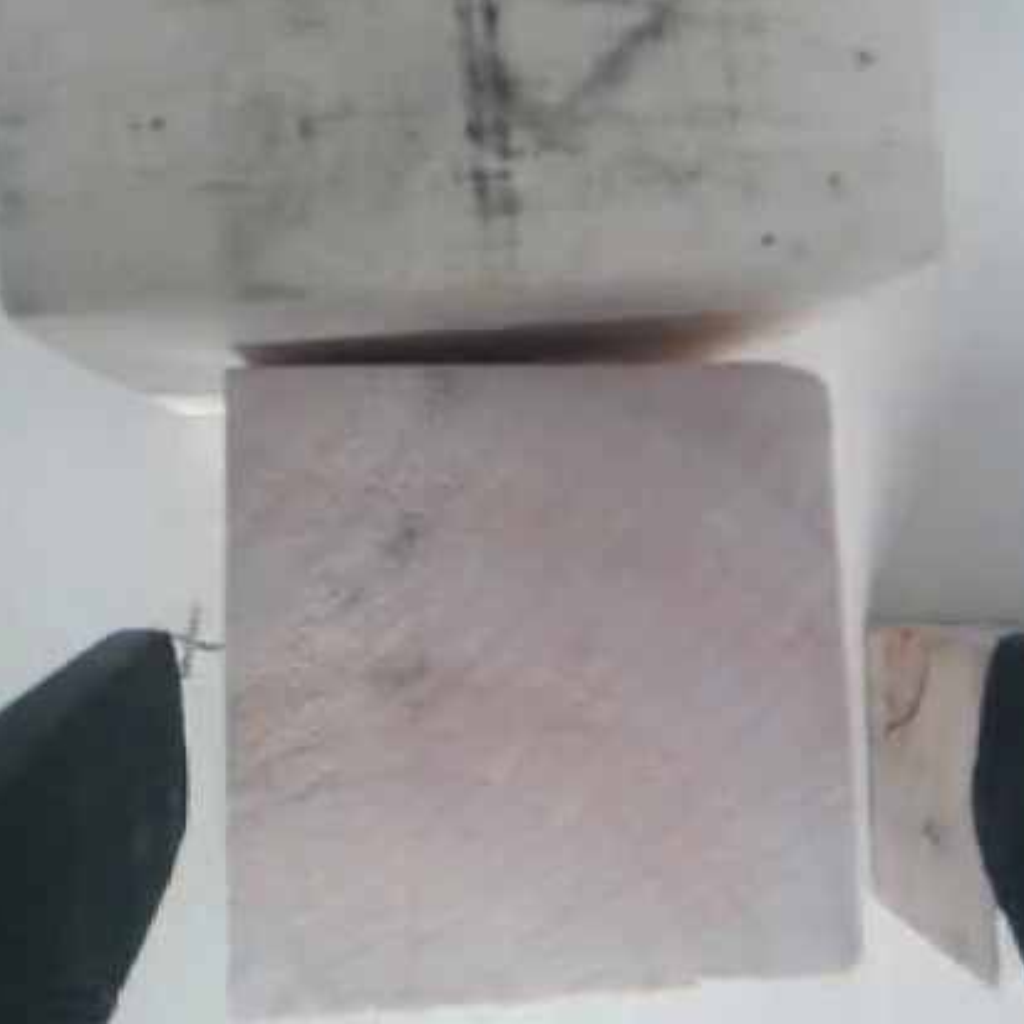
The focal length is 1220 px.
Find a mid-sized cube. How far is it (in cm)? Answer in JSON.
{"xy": [531, 688], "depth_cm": 10.9}
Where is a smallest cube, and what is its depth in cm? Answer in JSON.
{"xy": [918, 789], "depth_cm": 16.4}
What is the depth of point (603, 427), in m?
0.11
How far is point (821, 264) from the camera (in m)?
0.10
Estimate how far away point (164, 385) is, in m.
0.14
